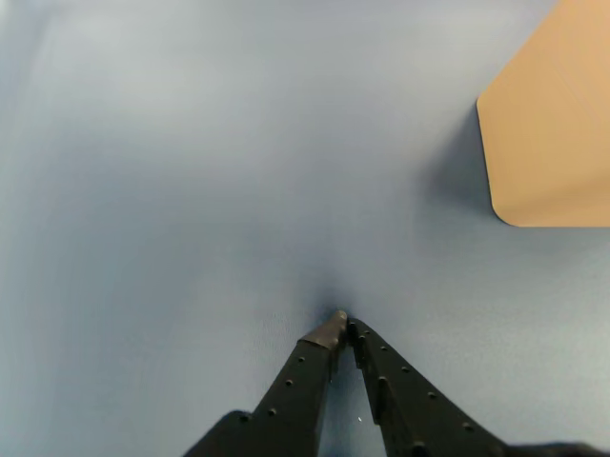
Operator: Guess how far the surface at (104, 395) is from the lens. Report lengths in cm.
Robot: Estimated at 14.4cm.
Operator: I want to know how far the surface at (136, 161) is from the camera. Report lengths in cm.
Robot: 16.1cm from the camera.
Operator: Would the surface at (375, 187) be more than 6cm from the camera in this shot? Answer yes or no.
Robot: yes
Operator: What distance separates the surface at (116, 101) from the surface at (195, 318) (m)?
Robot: roughly 0.098m
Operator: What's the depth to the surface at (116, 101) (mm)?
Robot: Its depth is about 169mm.
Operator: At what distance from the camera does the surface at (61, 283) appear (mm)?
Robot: Roughly 156mm.
